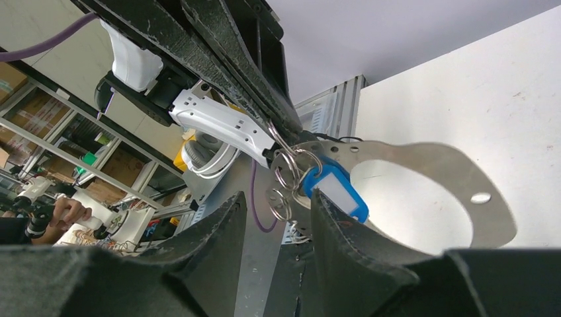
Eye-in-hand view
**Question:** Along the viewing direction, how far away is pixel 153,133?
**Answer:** 101.5 in

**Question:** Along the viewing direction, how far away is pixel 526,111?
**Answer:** 14.6 in

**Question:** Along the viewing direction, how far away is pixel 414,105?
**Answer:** 20.1 in

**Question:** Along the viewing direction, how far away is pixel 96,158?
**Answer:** 96.0 in

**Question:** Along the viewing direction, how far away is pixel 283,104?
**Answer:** 6.4 in

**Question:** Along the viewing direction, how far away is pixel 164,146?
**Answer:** 104.1 in

